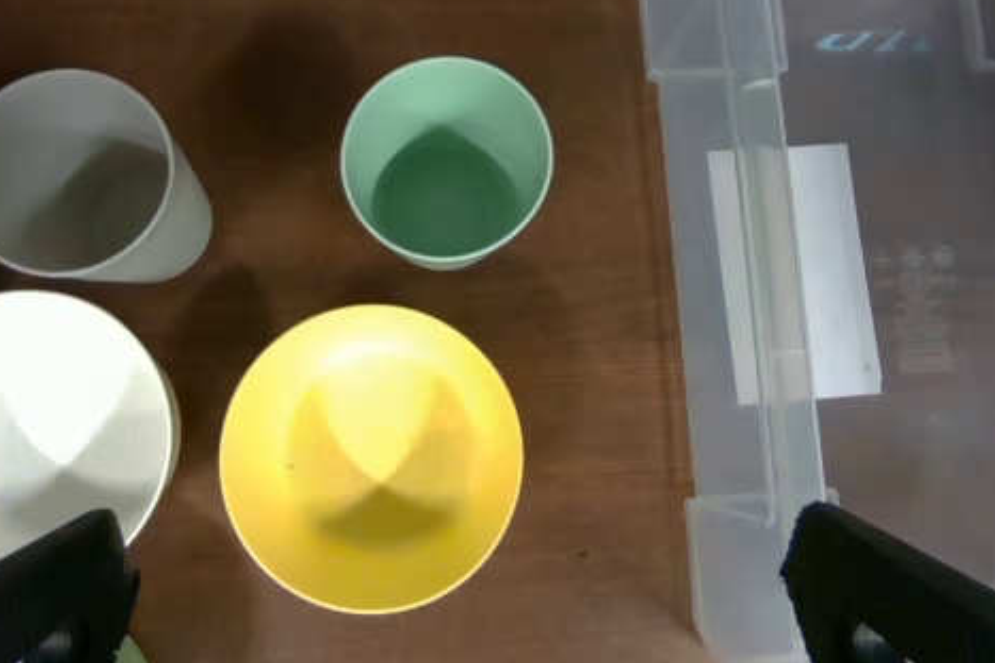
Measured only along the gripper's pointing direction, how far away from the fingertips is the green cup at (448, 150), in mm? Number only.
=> 254
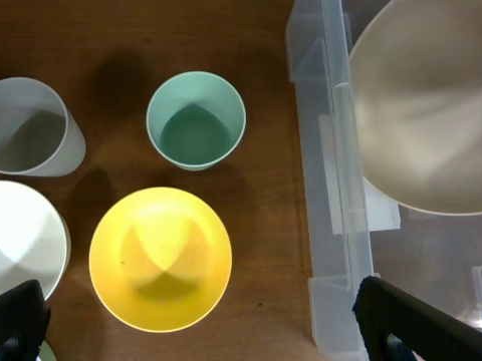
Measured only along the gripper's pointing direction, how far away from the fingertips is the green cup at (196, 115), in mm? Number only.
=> 254
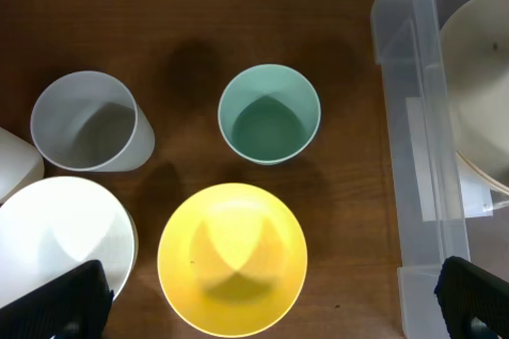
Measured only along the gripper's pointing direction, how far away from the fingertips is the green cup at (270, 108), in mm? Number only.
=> 252
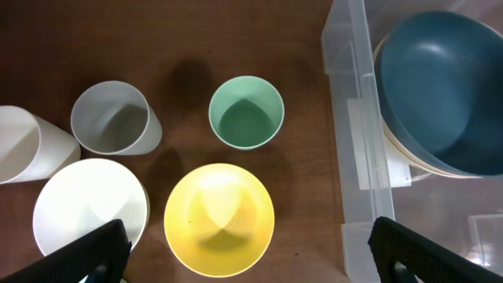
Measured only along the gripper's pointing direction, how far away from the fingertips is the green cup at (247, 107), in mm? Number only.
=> 252
